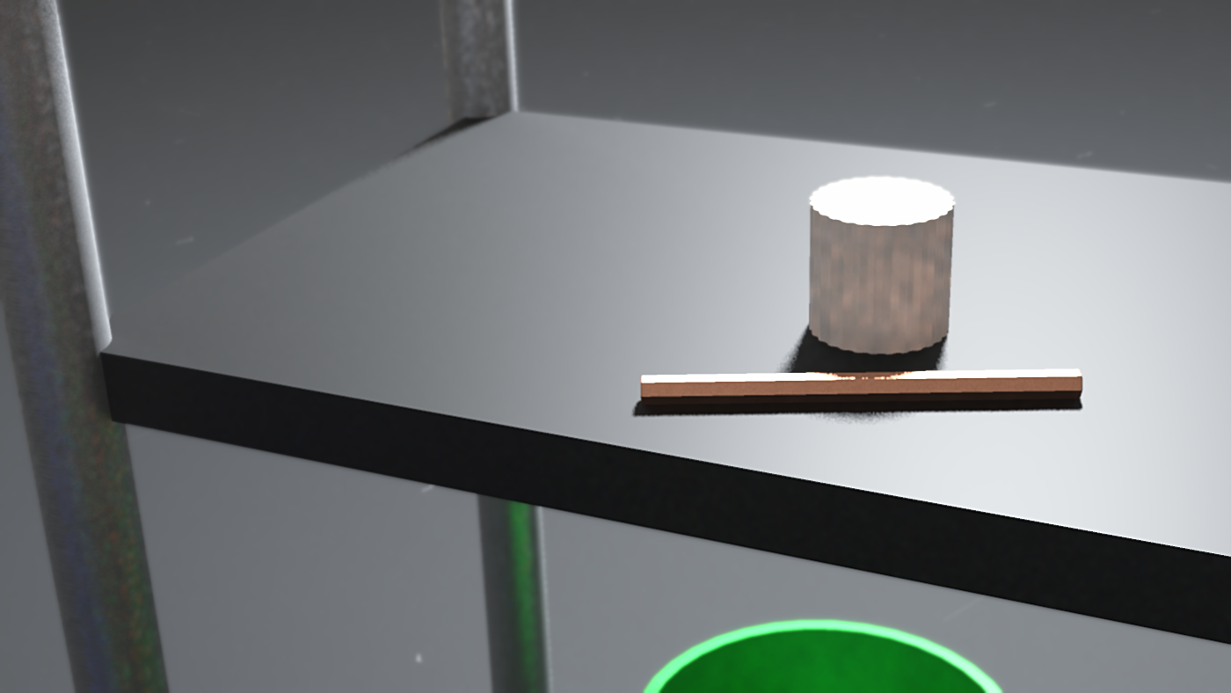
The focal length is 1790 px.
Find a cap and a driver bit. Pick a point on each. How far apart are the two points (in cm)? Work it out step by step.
Cap: at (880, 265), depth ≈ 32.0 cm
Driver bit: at (862, 387), depth ≈ 30.7 cm
Gap across the image ≈ 2.2 cm
Depth gap = 32.0 - 30.7 = 1.3 cm
Distance = √(gap across the image² + depth gap²) = √(2.2² + 1.3²) = 2.6 cm
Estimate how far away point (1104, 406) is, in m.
0.304
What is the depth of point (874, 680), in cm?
46.6
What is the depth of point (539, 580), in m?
0.537
